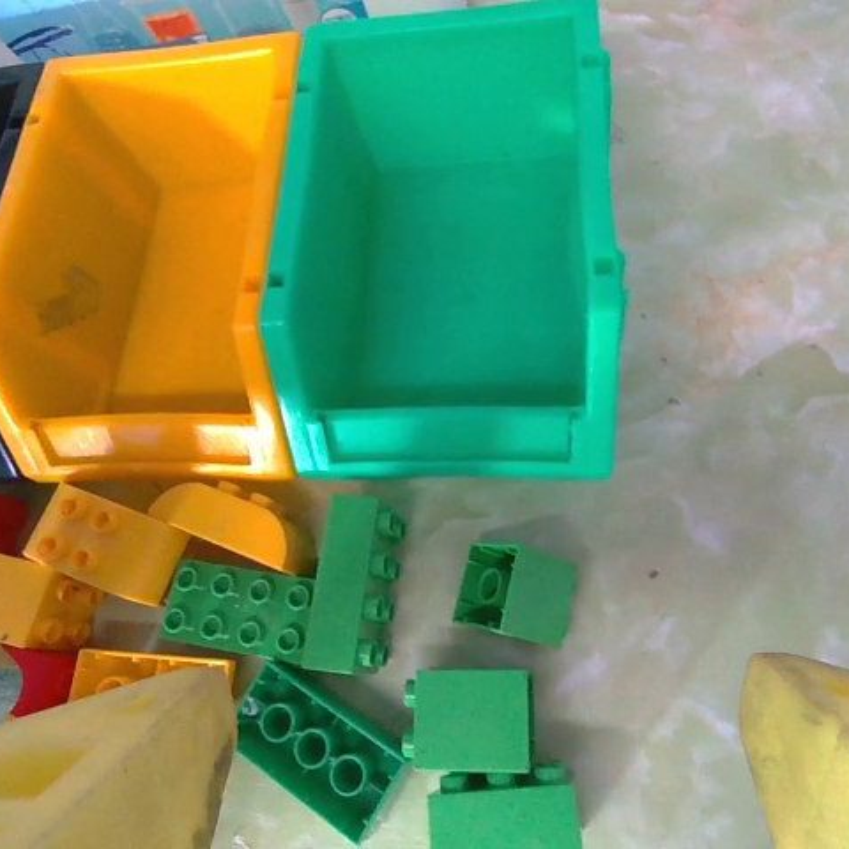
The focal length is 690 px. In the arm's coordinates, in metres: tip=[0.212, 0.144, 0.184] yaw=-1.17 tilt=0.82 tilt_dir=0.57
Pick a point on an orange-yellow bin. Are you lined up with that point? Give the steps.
Orange-yellow bin: at (133, 267)
Where the gripper would land if lowered straight down: (573, 693)
Offset right in the image ≈ -0.203 m
Offset up in the image ≈ 0.201 m
Image right, in the arm's axes = (cos(yaw), sin(yaw)) = (cos(-1.17), sin(-1.17)) = (0.390, -0.921)
Image up, in the arm's axes = (-sin(yaw), cos(yaw)) = (0.921, 0.390)
Move = offset right · image right + offset up · image up = -0.203 · (0.390, -0.921) + 0.201 · (0.921, 0.390) = (0.106, 0.265) m
Target = tip + move = (0.212, 0.144) + (0.106, 0.265) = (0.318, 0.409) m
Length of the move = √(0.106² + 0.265²) = 0.285 m
Lined up (within 0.02 m)? 0.285 ≥ 0.02, so no
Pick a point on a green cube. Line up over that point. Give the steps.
Green cube: at (515, 595)
Where the gripper would land if lowered straight down: (573, 693)
Offset right in the image ≈ -0.015 m
Offset up in the image ≈ 0.033 m
Image right, in the arm's axes = (cos(yaw), sin(yaw)) = (cos(-1.17), sin(-1.17)) = (0.390, -0.921)
Image up, in the arm's axes = (-sin(yaw), cos(yaw)) = (0.921, 0.390)
Move = offset right · image right + offset up · image up = -0.015 · (0.390, -0.921) + 0.033 · (0.921, 0.390) = (0.025, 0.027) m
Target = tip + move = (0.212, 0.144) + (0.025, 0.027) = (0.237, 0.171) m
Length of the move = √(0.025² + 0.027²) = 0.037 m
Lined up already (within 0.02 m)? 0.037 ≥ 0.02, so no
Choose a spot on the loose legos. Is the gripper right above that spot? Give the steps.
Loose legos: at (282, 612)
Where the gripper would land if lowered straight down: (573, 693)
Offset right in the image ≈ -0.108 m
Offset up in the image ≈ 0.030 m
Image right, in the arm's axes = (cos(yaw), sin(yaw)) = (cos(-1.17), sin(-1.17)) = (0.390, -0.921)
Image up, in the arm's axes = (-sin(yaw), cos(yaw)) = (0.921, 0.390)
Move = offset right · image right + offset up · image up = -0.108 · (0.390, -0.921) + 0.030 · (0.921, 0.390) = (-0.014, 0.111) m
Target = tip + move = (0.212, 0.144) + (-0.014, 0.111) = (0.198, 0.255) m
Length of the move = √((-0.014)² + 0.111²) = 0.112 m
Lined up (within 0.02 m)? 0.112 ≥ 0.02, so no
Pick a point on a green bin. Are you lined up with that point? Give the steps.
Green bin: at (443, 267)
Where the gripper would land if lowered straight down: (573, 693)
Offset right in the image ≈ -0.047 m
Offset up in the image ≈ 0.187 m
Image right, in the arm's axes = (cos(yaw), sin(yaw)) = (cos(-1.17), sin(-1.17)) = (0.390, -0.921)
Image up, in the arm's axes = (-sin(yaw), cos(yaw)) = (0.921, 0.390)
Move = offset right · image right + offset up · image up = -0.047 · (0.390, -0.921) + 0.187 · (0.921, 0.390) = (0.154, 0.116) m
Target = tip + move = (0.212, 0.144) + (0.154, 0.116) = (0.366, 0.260) m
Length of the move = √(0.154² + 0.116²) = 0.193 m
Lined up (within 0.02 m)? 0.193 ≥ 0.02, so no
